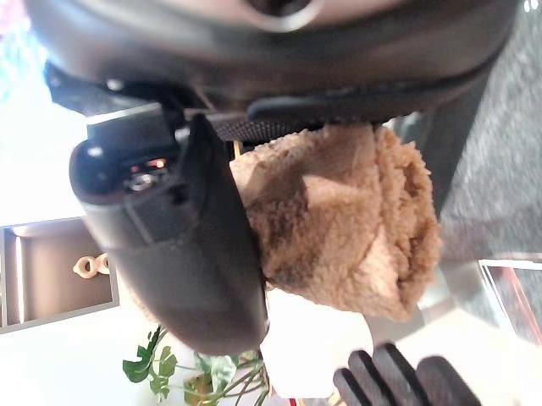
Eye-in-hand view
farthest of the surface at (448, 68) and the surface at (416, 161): the surface at (416, 161)
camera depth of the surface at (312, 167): 7.7cm
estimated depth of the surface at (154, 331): 97.6cm
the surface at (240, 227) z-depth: 7.2cm
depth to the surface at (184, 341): 8.7cm
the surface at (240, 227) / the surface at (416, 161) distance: 5.9cm
